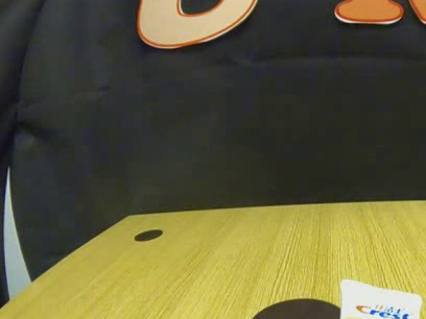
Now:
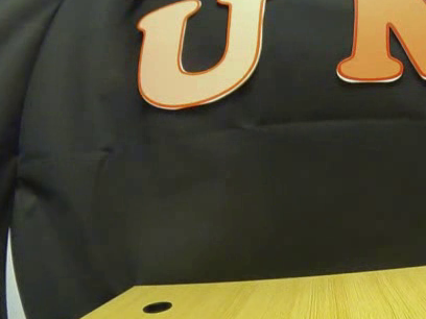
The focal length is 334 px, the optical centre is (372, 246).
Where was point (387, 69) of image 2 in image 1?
[387, 12]
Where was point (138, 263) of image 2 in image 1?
[132, 193]
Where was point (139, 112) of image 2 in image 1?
[137, 52]
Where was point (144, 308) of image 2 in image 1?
[136, 236]
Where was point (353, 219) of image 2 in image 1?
[342, 154]
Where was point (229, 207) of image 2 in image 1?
[221, 140]
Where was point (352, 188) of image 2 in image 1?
[343, 123]
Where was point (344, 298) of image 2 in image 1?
[326, 230]
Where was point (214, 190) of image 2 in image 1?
[207, 123]
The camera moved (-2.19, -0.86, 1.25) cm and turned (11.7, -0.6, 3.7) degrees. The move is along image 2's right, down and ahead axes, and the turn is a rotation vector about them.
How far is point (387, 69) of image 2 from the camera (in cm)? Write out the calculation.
Match in image 1: (387, 12)
Lens distortion: too large to triangulate
Depth by eye: about 53.6 cm
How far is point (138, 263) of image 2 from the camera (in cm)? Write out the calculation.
Match in image 1: (132, 193)
Lens distortion: too large to triangulate
Depth by eye: about 56.4 cm
